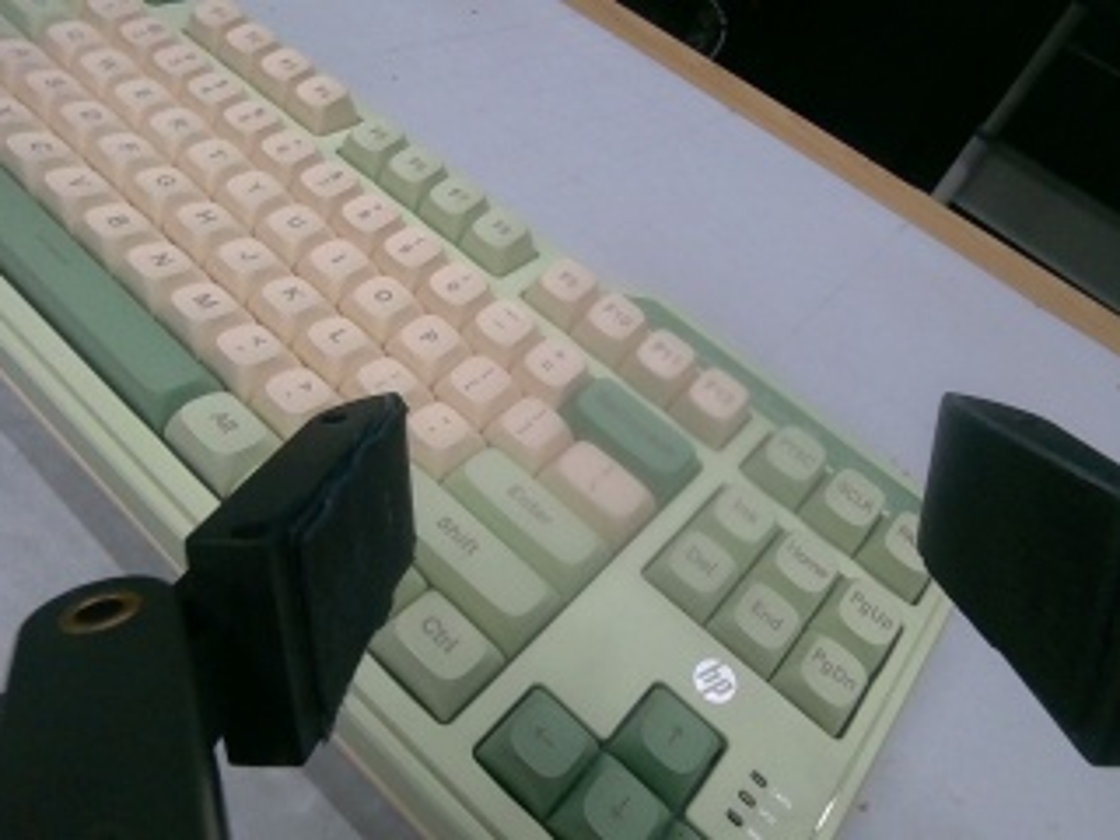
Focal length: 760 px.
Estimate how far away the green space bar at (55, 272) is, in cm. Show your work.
Real size: about 1.7 cm
Edge pixels: (28, 300), (78, 250)
Apparent size = sqrt((78 - 28)^2 + (300 - 250)^2) = 71 px
Depth = focal length * real size / apparent size = 760 * 1.7 / 71 = 18.2 cm
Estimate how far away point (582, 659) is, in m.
0.166
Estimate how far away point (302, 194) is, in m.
0.230
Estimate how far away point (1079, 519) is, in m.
0.075
